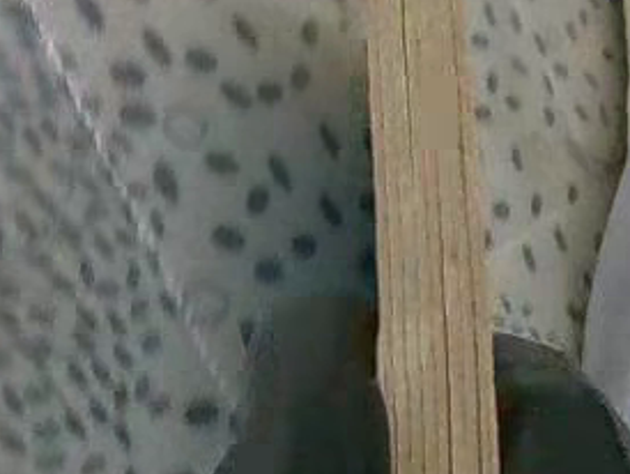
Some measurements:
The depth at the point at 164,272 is 15.6 centimeters.
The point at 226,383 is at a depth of 15.7 centimeters.
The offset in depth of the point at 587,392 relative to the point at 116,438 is -6.3 centimeters.
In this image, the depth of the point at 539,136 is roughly 25.1 centimeters.
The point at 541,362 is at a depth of 8.3 centimeters.
